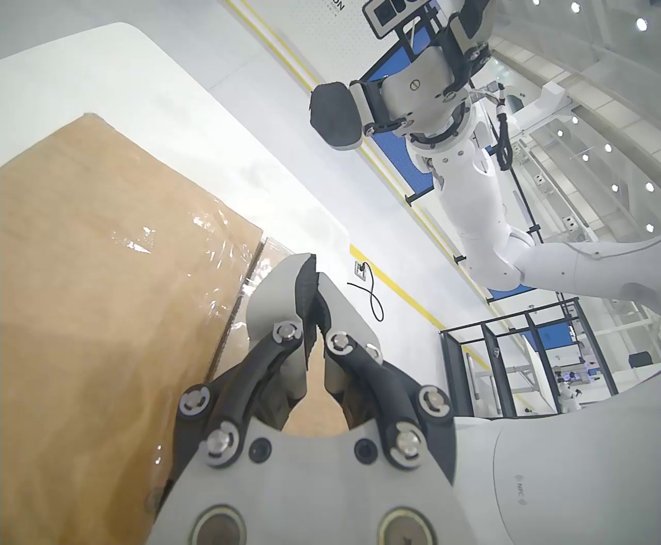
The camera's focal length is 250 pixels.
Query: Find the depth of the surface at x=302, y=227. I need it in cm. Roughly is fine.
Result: 51 cm
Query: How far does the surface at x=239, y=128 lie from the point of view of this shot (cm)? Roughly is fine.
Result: 47 cm
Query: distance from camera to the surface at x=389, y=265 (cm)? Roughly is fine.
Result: 223 cm
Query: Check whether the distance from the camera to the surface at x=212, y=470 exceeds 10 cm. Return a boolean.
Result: false
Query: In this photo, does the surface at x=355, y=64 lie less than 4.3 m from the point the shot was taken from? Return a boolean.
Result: true
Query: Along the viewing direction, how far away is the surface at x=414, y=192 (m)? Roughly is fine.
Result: 3.18 m
